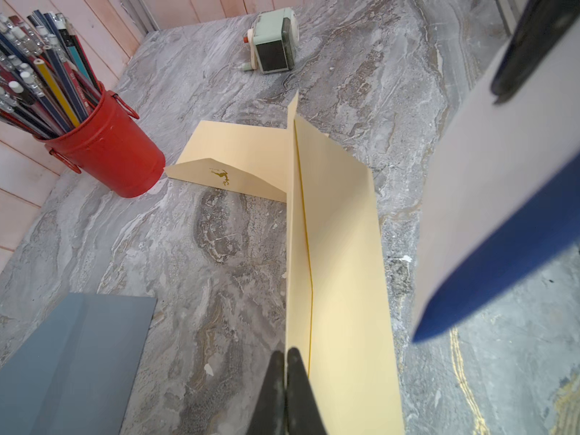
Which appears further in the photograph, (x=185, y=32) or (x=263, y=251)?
(x=185, y=32)

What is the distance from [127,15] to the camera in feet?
1.881

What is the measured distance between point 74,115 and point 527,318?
18.06 inches

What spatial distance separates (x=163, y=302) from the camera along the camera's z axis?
0.278m

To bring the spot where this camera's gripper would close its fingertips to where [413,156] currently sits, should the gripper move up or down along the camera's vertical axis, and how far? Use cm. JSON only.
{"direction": "up", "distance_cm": 11.9}

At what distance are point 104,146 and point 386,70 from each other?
1.275 ft

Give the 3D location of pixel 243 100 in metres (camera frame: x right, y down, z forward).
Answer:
(-0.077, -0.179, 0.404)

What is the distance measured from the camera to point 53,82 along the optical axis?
0.225 meters

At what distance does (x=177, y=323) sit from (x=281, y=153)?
0.230m

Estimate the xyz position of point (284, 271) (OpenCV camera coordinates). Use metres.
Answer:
(-0.007, 0.055, 0.265)

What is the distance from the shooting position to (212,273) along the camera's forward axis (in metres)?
0.281

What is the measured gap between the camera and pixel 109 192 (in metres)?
0.375

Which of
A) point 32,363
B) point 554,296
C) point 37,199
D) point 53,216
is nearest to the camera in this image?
point 554,296

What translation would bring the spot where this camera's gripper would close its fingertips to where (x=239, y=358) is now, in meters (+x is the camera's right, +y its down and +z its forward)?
(-0.049, 0.077, 0.141)

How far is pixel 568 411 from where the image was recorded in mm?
174

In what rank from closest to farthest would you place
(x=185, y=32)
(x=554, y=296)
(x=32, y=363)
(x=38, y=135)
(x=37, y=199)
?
(x=554, y=296) → (x=38, y=135) → (x=32, y=363) → (x=37, y=199) → (x=185, y=32)

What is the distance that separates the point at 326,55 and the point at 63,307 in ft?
1.663

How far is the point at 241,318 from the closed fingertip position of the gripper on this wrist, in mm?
171

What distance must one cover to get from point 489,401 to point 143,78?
68.3 cm

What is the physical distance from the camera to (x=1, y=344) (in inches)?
11.79

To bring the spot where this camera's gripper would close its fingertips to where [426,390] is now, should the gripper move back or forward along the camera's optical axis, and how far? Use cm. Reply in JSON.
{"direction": "forward", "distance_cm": 10.2}

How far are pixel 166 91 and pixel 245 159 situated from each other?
253 mm

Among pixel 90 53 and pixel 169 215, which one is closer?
pixel 169 215

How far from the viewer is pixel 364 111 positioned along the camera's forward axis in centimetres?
33.7

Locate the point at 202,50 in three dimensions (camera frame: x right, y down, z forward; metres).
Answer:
(-0.178, -0.315, 0.500)

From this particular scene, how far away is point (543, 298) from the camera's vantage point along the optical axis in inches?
8.12

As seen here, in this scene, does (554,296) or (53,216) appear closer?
(554,296)
